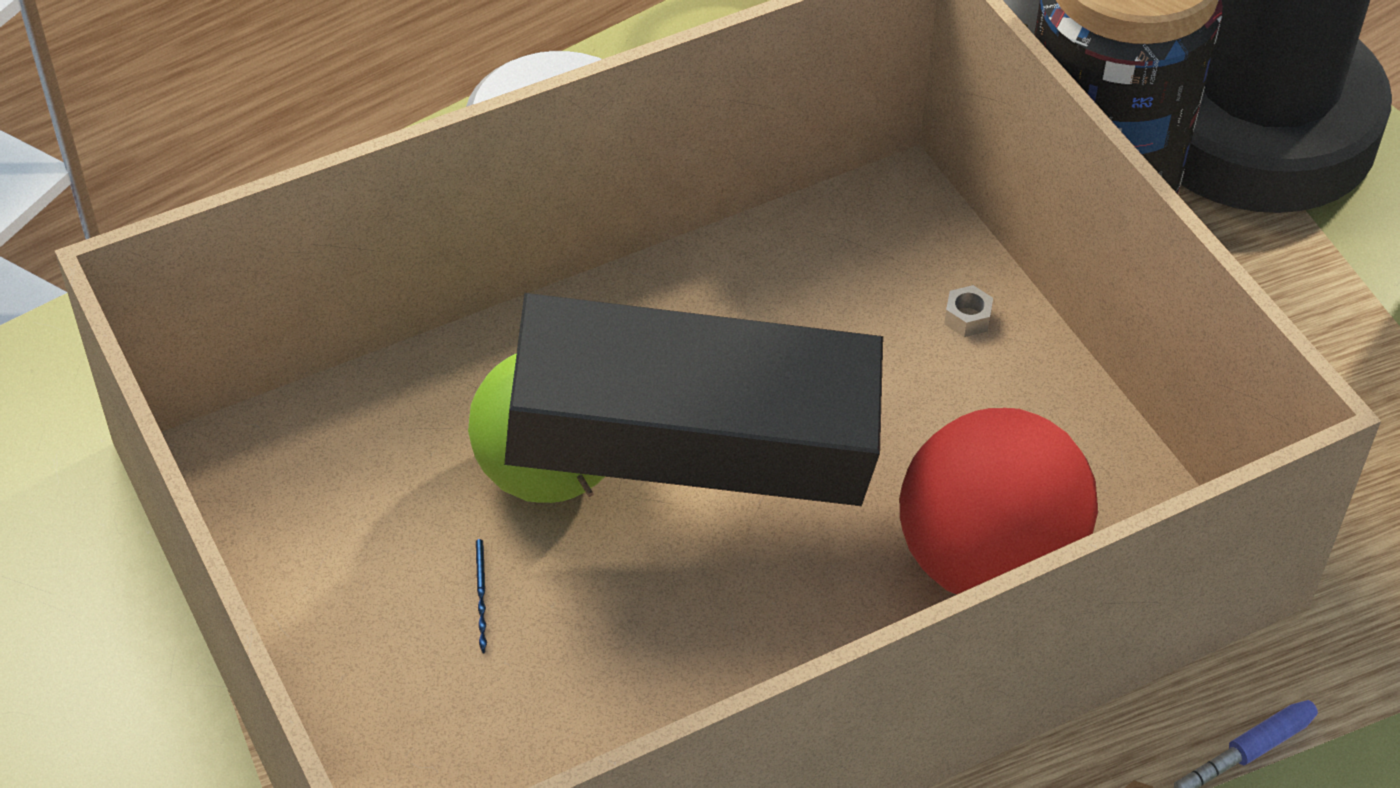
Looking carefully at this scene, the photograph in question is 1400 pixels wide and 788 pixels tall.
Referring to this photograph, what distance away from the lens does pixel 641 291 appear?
1.037 meters

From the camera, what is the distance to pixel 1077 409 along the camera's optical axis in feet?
3.274

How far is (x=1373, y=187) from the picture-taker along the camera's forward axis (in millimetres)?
1087

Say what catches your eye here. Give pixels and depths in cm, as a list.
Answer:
- plug (1253, 743): 88.7 cm

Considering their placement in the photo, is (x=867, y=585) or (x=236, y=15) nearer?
(x=867, y=585)

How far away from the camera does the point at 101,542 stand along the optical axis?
95.3 centimetres

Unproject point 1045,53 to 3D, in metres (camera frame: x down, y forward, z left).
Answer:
(-0.141, 0.967, -0.143)

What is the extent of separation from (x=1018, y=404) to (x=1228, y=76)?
0.617 ft

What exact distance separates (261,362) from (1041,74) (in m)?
0.348

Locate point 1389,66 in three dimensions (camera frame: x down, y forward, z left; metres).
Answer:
(-0.324, 2.306, -0.682)

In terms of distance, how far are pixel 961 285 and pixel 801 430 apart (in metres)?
0.197

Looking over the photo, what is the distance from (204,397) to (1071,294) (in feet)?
1.228

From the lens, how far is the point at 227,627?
809 mm

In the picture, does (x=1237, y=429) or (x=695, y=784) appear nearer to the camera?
(x=695, y=784)

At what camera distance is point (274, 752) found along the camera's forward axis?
2.696 ft

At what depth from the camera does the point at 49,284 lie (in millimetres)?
2089

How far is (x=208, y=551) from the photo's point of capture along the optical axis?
80.4cm

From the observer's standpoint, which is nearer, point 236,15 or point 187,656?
point 187,656
